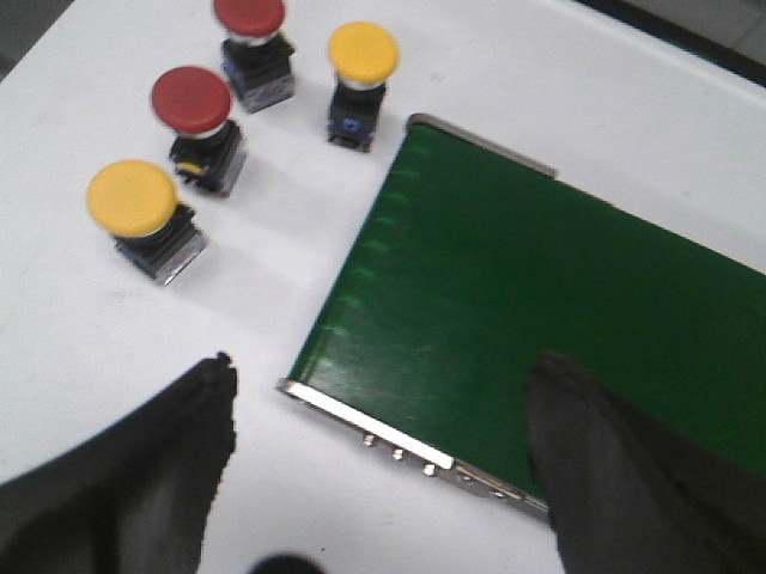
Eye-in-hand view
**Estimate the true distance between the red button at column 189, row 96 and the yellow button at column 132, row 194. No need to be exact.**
6cm.

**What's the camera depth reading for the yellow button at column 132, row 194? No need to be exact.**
26cm.

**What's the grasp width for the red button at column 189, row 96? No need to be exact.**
4cm.

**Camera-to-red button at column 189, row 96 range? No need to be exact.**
29cm.

